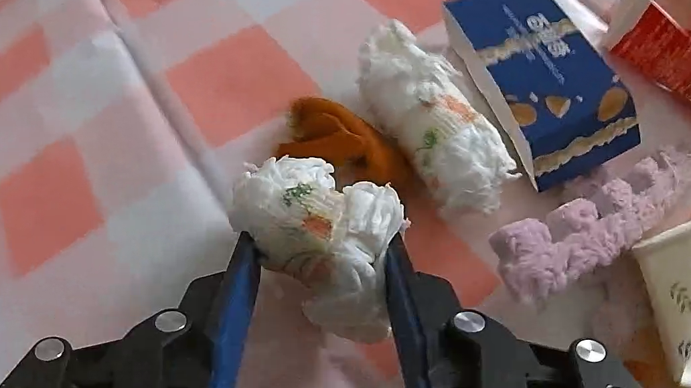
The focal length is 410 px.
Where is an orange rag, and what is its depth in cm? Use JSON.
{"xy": [341, 134], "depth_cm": 14.7}
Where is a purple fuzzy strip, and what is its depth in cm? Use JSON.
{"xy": [591, 227], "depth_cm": 11.8}
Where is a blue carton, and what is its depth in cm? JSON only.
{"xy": [550, 80], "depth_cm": 15.3}
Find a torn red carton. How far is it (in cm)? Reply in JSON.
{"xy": [671, 55], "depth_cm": 16.2}
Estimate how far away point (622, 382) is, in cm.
5.2
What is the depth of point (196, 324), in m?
0.078
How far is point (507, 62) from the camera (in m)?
0.164
